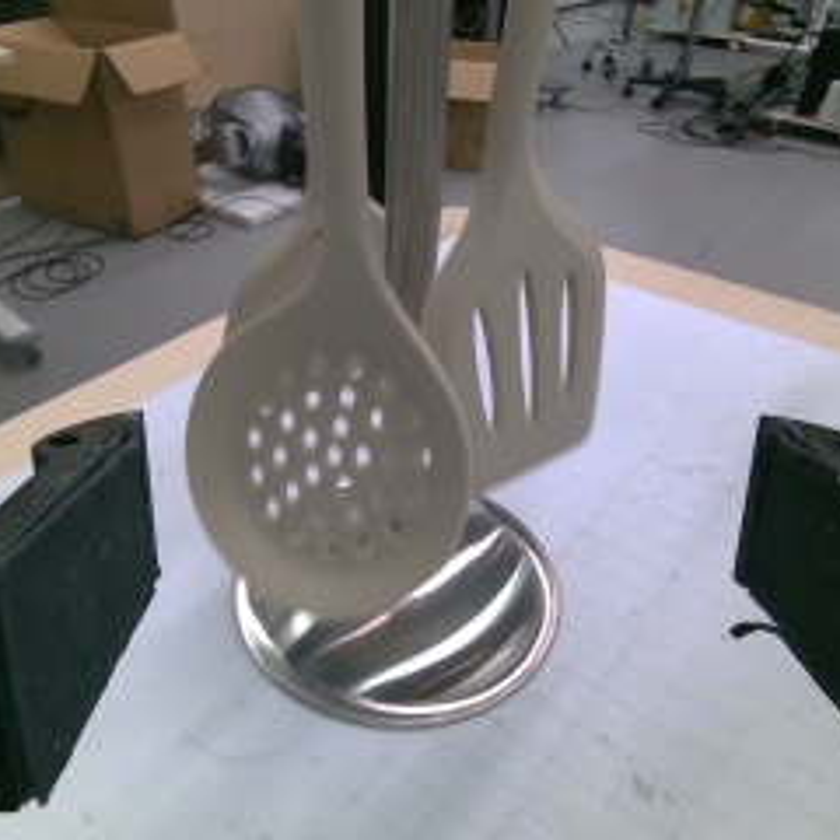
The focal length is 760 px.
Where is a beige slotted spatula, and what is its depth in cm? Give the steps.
Pixel: (516, 295)
Edge pixels: (453, 245), (596, 245)
Apparent size = 596 - 453 = 143 px
Real size ≈ 4.3 cm
Depth = focal length * real size / apparent size = 760 * 4.3 / 143 = 22.9 cm
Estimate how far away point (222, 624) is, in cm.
33.5
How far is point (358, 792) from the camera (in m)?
0.276
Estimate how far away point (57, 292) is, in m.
1.975
